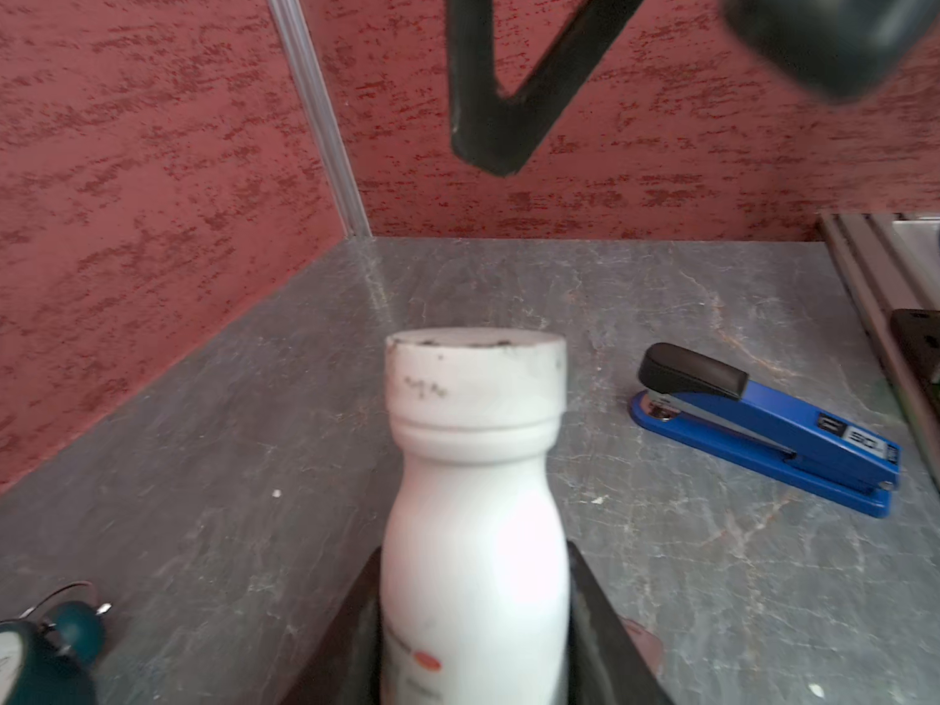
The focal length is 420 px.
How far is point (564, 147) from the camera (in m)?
0.61
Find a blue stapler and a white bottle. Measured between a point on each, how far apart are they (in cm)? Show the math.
Blue stapler: at (700, 404), depth ≈ 28.7 cm
White bottle: at (475, 560), depth ≈ 6.3 cm
Difference in the image plane ≈ 15.5 cm
Depth difference = 28.7 - 6.3 = 22.4 cm
Distance = √(difference in the image plane² + depth difference²) = √(15.5² + 22.4²) = 27.2 cm
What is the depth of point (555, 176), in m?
0.64
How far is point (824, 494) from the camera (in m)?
0.26
